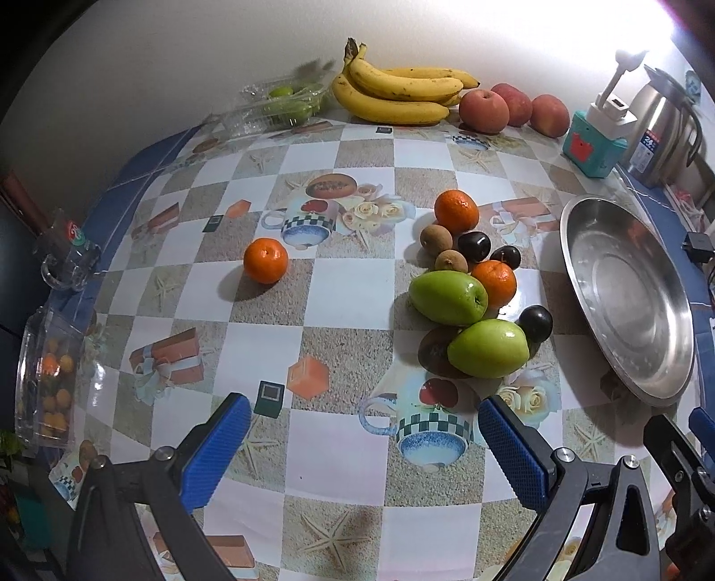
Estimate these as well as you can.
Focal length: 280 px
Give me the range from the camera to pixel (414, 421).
16.9 cm
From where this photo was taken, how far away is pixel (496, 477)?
14.7 cm
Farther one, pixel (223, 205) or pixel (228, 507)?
pixel (223, 205)
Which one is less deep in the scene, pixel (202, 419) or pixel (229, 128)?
pixel (202, 419)
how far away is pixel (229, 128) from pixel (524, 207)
44.4 cm
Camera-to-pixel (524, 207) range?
23.9 cm
